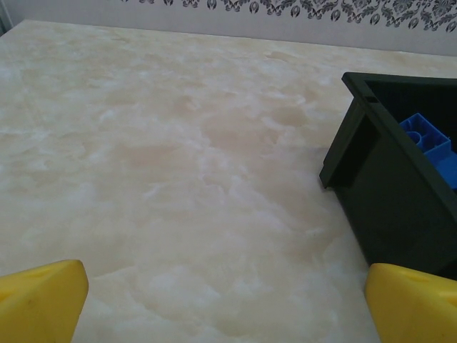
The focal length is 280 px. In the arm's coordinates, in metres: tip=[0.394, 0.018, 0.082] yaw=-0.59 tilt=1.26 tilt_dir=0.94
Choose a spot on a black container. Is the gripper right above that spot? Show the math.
Black container: at (398, 203)
Going straight down, the gripper lands at: (210, 339)
Error right in the image ≈ 0.092 m
Error up in the image ≈ 0.051 m
Image right, in the arm's axes = (cos(yaw), sin(yaw)) = (cos(-0.59), sin(-0.59)) = (0.831, -0.556)
Image up, in the arm's axes = (-sin(yaw), cos(yaw)) = (0.556, 0.831)
Move = error right · image right + error up · image up = 0.092 · (0.831, -0.556) + 0.051 · (0.556, 0.831) = (0.105, -0.009) m
New position = tip + move = (0.394, 0.018) + (0.105, -0.009) = (0.499, 0.009) m
Length of the move = √(0.105² + (-0.009)²) = 0.105 m
Lined up (within 0.02 m)? 0.105 ≥ 0.02, so no
